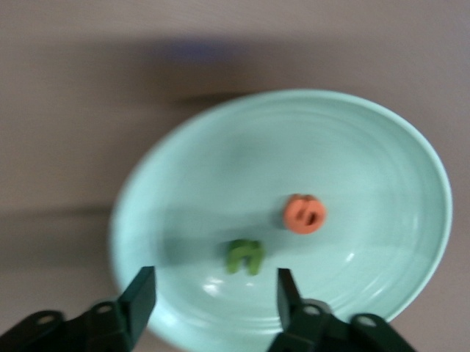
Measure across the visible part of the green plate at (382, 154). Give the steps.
Actual size: about 18.7 cm
Edge pixels: (113, 259), (447, 177)
Size in pixels = sqrt((447 - 113)^2 + (259 - 177)^2) = 344 px
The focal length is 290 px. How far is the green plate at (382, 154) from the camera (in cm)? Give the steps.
Distance = focal length * actual size / size in pixels = 290 * 18.7 / 344 = 15.8 cm
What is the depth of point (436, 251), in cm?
17.5
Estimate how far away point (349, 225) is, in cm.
18.8
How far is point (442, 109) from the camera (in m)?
0.163
